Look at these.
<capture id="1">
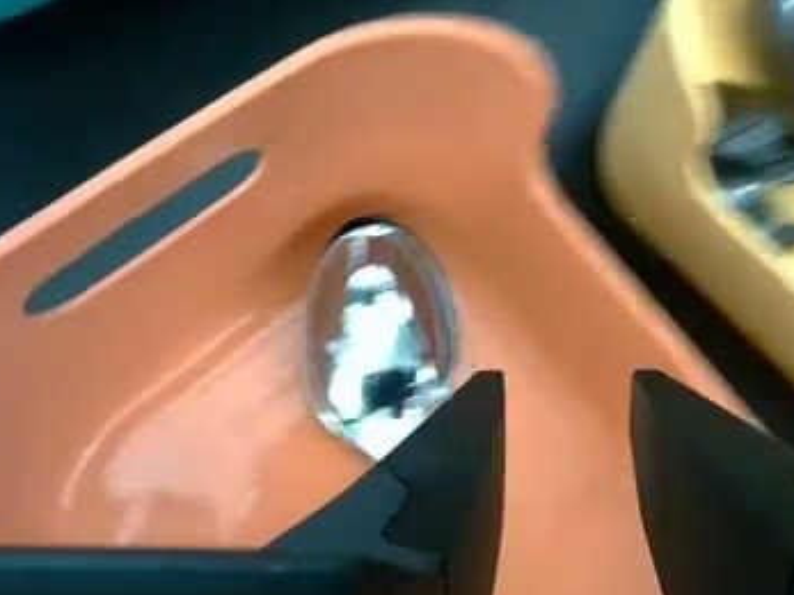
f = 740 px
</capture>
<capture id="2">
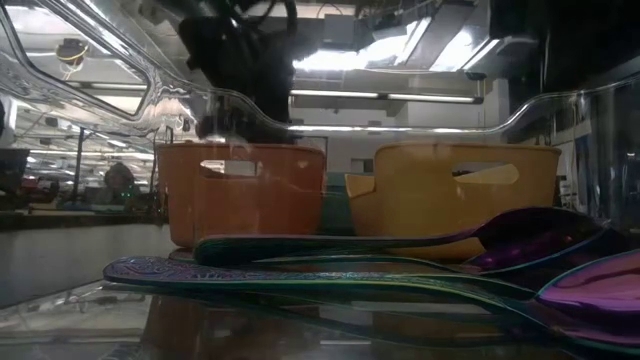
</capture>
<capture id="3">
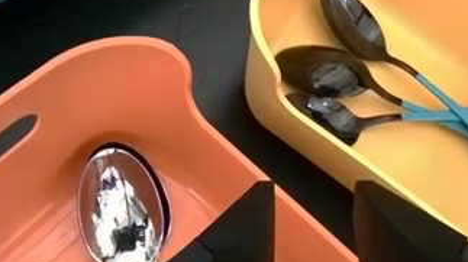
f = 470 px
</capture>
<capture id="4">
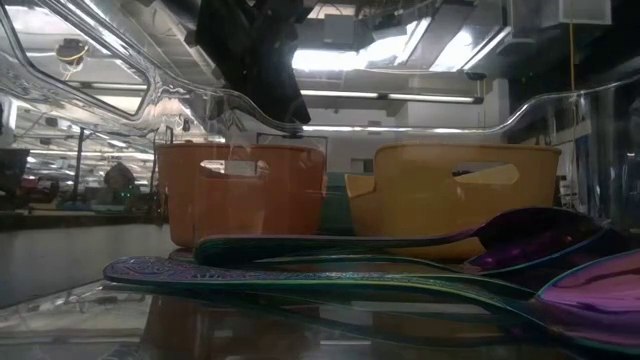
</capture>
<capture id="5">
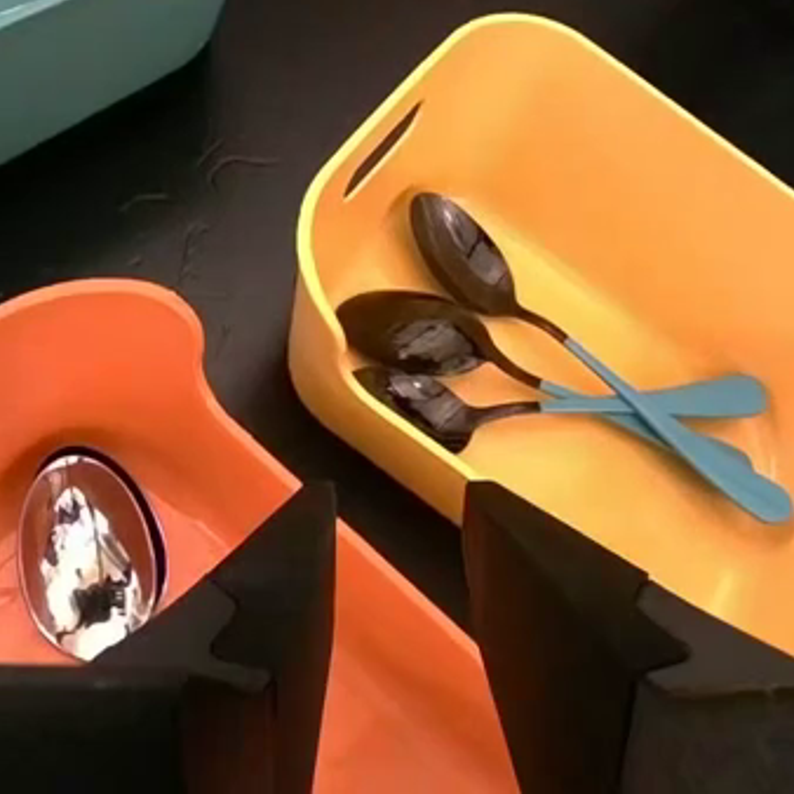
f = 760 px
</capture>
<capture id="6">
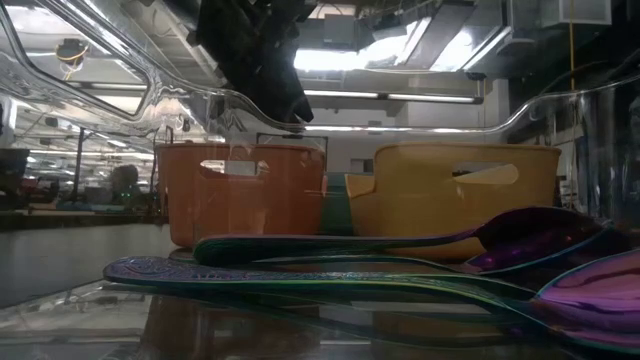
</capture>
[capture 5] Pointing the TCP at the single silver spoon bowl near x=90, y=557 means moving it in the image down.
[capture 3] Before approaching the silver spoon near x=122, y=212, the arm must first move 7.1 centimeters to the left and 4.8 centimeters down.
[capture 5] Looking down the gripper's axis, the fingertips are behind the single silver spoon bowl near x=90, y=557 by 7.2 centimeters.
